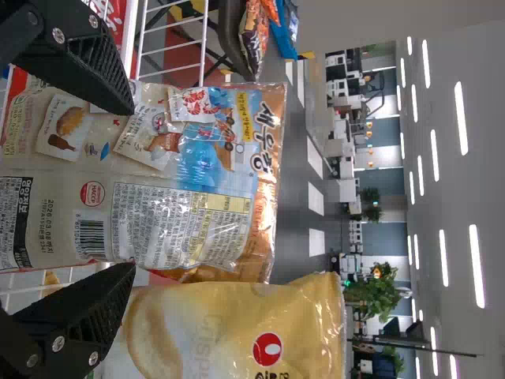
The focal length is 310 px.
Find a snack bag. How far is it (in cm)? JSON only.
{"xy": [163, 189], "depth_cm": 19.3}
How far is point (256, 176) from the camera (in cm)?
21.6
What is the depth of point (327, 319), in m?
0.16
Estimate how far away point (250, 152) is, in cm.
21.6
